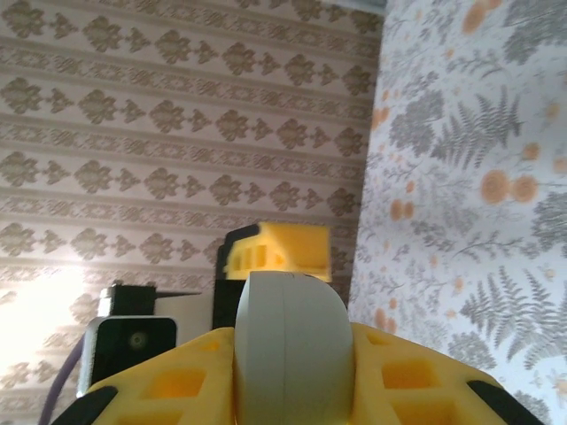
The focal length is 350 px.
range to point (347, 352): 3 in
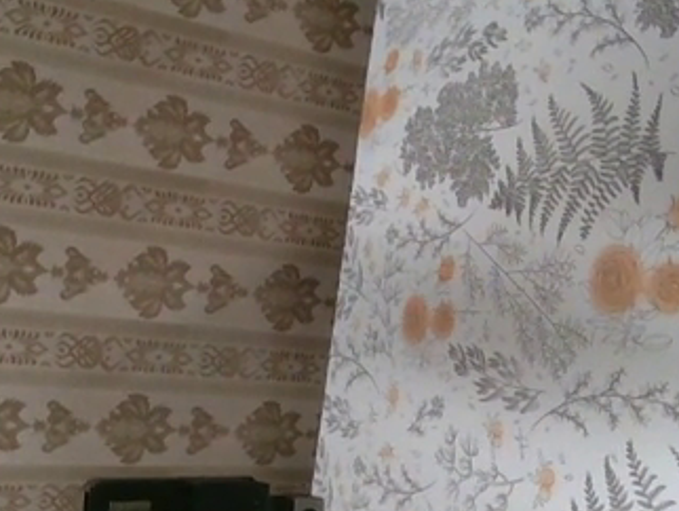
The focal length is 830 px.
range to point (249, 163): 32 in
